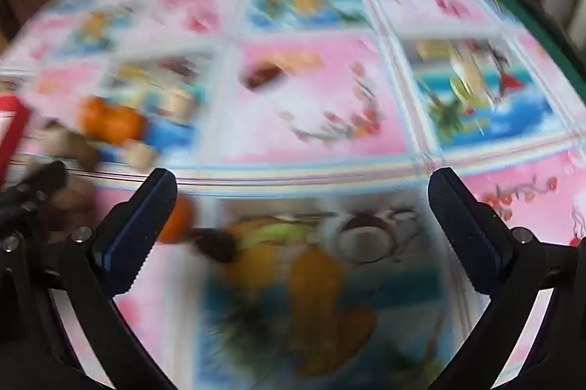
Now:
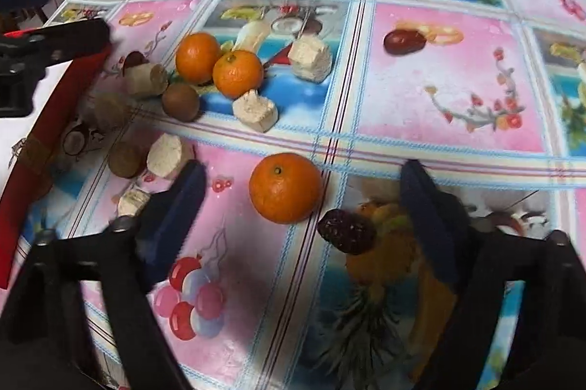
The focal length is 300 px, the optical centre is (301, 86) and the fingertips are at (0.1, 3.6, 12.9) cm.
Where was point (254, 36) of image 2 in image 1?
[137, 92]
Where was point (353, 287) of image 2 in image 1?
[232, 294]
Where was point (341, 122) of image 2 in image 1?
[206, 156]
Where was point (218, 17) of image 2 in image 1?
[112, 78]
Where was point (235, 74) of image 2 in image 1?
[117, 128]
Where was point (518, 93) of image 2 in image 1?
[378, 103]
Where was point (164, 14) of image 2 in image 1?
[71, 80]
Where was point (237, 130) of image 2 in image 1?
[126, 174]
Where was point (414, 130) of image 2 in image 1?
[271, 154]
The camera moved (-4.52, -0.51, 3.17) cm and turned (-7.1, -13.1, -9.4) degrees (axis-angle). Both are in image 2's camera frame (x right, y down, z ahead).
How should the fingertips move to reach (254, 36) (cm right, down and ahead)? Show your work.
Same point in image 1: (137, 92)
Lens distortion: too large to triangulate
Depth by eye ≈ 23.1 cm
Right of the camera = (x − centre x) × depth ÷ focal length = (254 − 301) × 23.1 ÷ 300 = -3.6 cm
Down from the camera = (y − centre y) × depth ÷ focal length = (36 − 86) × 23.1 ÷ 300 = -3.9 cm
From the fingertips = (right, down, depth) − fingertips = (-3.6, -3.9, 23.1) − (0.1, 3.6, 12.9) = (-3.7, -7.5, 10.2) cm
Between the fingers? no
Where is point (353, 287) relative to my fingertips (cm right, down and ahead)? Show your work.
Same point in image 1: (232, 294)
Lens distortion: too large to triangulate
Depth by eye ≈ 11.1 cm
Right of the camera ≈ 2.4 cm
Down from the camera ≈ 9.0 cm
From the fingertips = (right, down, depth) − fingertips = (2.4, 9.0, 11.1) − (0.1, 3.6, 12.9) = (2.3, 5.4, -1.8) cm
Between the fingers? no
